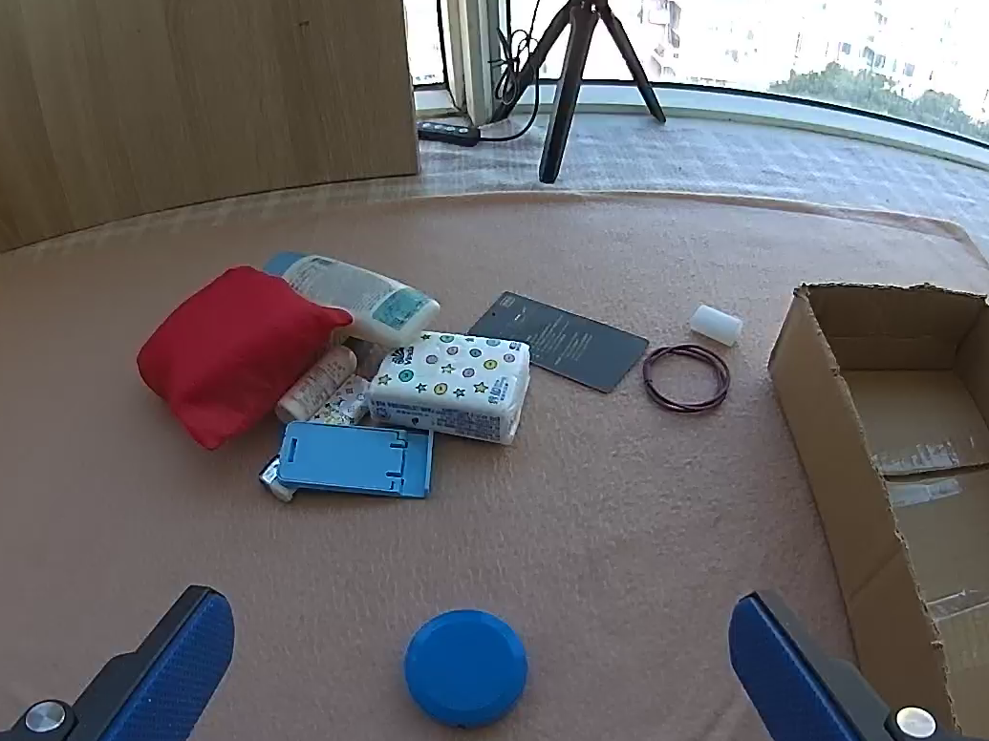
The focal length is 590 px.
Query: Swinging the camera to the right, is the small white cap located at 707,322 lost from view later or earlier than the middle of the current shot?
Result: Later
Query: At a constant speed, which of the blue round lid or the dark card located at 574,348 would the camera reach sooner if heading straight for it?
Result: The blue round lid
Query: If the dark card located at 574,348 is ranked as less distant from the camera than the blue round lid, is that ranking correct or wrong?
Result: Wrong
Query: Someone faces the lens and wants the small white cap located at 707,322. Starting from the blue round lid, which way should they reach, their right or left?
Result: Left
